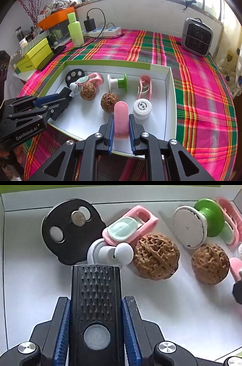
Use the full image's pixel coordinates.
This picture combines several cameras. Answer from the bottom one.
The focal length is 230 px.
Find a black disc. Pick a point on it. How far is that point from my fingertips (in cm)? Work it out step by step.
Where the fingertips would meet: at (95, 305), depth ≈ 13.1 cm
Black disc: at (64, 231), depth ≈ 13.9 cm
Ahead = object depth − fingertip depth = 13.9 − 13.1 = 0.8 cm
Right of the fingertips ≈ -1.9 cm
Down from the fingertips ≈ -4.4 cm
Straight-line distance = √(ahead² + right² + down²) = √(0.8² + (-1.9)² + (-4.4)²) = 4.9 cm
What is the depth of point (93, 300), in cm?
11.4
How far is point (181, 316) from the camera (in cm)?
14.1
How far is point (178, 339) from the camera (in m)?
0.131
